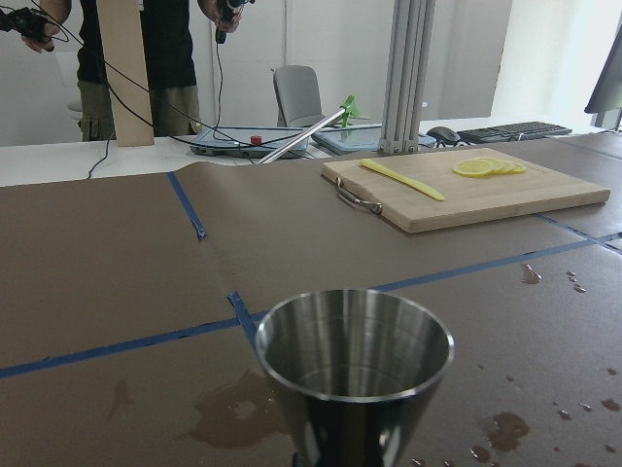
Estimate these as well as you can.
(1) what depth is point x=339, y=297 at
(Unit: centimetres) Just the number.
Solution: 21.0
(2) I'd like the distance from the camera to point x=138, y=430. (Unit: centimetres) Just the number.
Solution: 25.3
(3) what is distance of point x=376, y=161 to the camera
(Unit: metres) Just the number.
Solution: 0.703
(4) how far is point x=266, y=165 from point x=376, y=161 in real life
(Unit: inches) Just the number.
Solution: 6.9
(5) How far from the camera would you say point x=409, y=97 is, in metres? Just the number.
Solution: 0.757
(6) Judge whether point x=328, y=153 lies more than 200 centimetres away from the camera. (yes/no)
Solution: no
